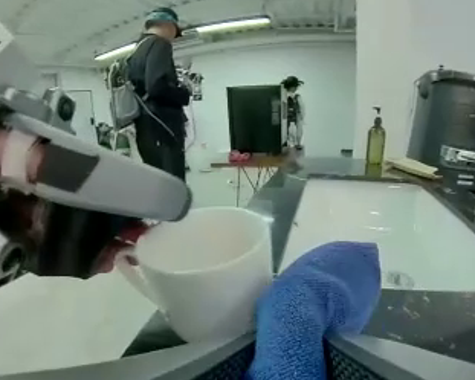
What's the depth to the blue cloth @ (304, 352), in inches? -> 3.0 in
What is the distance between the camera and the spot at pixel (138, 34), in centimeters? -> 378.4 cm
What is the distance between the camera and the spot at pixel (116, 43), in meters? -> 4.000 m
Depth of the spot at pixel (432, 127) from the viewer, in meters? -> 1.023 m
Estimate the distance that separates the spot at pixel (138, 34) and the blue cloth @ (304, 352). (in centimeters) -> 501.7 cm
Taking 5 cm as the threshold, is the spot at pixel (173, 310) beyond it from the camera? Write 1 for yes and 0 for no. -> 1
